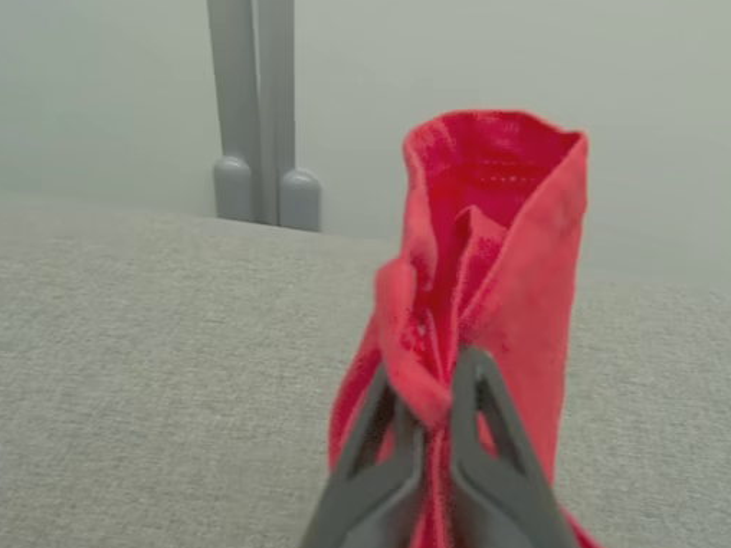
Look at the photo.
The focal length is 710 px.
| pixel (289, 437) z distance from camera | 29.2 cm. |
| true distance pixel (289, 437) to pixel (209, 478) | 3.6 cm. |
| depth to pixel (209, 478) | 27.4 cm. |
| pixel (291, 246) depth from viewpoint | 42.1 cm. |
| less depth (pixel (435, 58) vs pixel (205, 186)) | Pixel (435, 58). |
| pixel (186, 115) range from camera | 71.8 cm. |
